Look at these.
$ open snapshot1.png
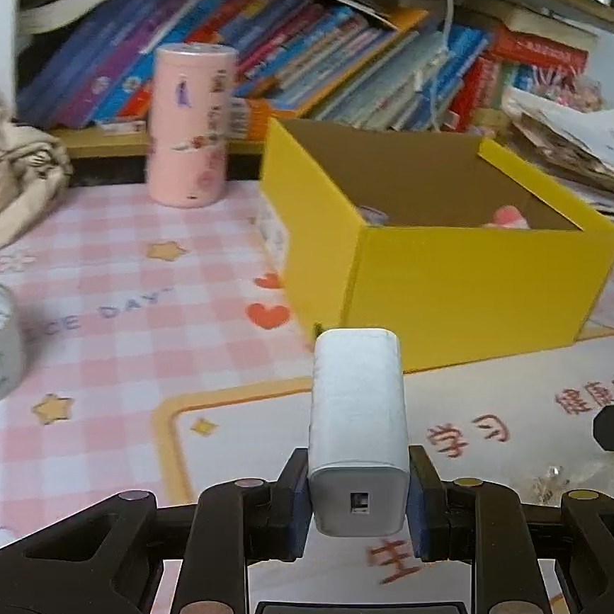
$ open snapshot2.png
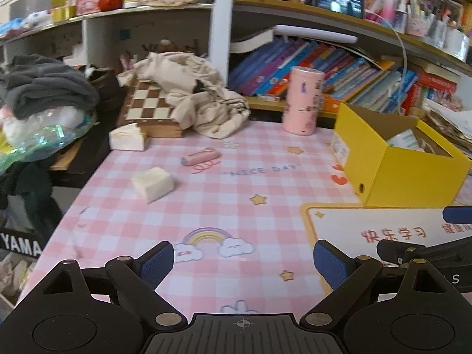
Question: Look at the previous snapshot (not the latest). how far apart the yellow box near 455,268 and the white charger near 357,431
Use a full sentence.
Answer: The yellow box near 455,268 and the white charger near 357,431 are 0.223 meters apart.

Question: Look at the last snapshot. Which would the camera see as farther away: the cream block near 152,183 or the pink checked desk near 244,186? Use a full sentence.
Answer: Looking at the cream block near 152,183 and the pink checked desk near 244,186, the one further back is the pink checked desk.

